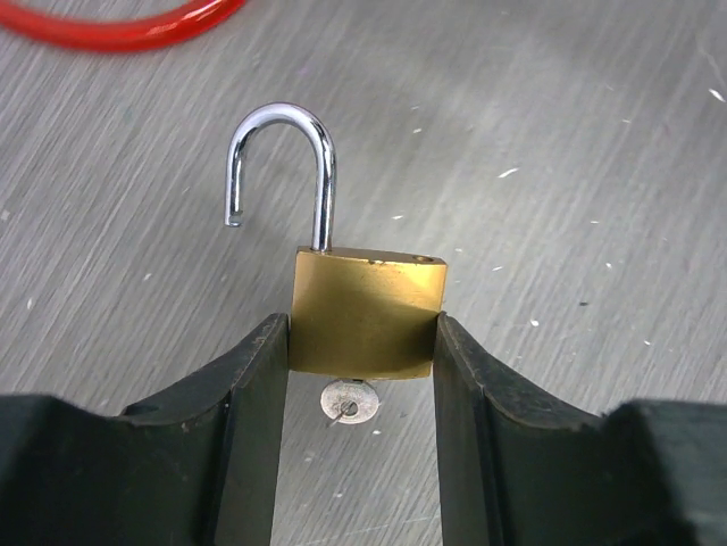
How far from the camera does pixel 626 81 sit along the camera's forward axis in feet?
0.763

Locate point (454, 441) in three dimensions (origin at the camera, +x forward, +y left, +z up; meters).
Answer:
(0.098, -0.020, -0.037)

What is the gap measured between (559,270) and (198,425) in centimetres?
20.4

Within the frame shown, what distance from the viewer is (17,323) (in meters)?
0.202

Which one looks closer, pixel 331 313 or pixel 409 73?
pixel 331 313

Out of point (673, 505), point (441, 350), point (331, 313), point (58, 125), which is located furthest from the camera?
point (58, 125)

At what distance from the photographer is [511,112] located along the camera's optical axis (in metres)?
0.226

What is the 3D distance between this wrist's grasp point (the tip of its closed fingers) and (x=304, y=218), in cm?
8.3

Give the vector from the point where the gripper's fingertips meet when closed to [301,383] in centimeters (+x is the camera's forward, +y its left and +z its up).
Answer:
(6.2, 2.8, -3.5)

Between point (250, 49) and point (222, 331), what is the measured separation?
13.8cm

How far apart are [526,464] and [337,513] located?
0.592 ft

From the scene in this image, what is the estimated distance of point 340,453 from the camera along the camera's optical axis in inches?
8.35

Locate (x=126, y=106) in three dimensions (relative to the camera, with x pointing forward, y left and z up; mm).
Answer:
(210, 113, 80)

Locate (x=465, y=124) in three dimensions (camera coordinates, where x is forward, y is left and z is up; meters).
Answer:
(0.224, -0.051, 0.076)

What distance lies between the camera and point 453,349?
111 mm

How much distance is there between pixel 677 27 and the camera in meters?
0.236

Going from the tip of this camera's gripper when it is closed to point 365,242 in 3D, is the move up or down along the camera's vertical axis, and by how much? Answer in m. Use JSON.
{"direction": "up", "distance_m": 0.032}

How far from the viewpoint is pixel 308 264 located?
0.134 metres

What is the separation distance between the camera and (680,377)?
8.99 inches

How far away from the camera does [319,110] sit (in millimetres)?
218

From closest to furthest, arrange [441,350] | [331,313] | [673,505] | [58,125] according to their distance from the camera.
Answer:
1. [673,505]
2. [441,350]
3. [331,313]
4. [58,125]

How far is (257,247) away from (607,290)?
177 mm

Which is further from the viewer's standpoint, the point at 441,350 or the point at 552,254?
the point at 552,254

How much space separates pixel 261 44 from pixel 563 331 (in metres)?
0.207

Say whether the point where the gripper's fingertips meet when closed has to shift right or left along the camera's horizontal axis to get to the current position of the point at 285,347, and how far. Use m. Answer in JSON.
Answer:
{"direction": "left", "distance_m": 0.021}

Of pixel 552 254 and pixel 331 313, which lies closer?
pixel 331 313

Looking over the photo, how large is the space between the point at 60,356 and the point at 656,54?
1.099ft
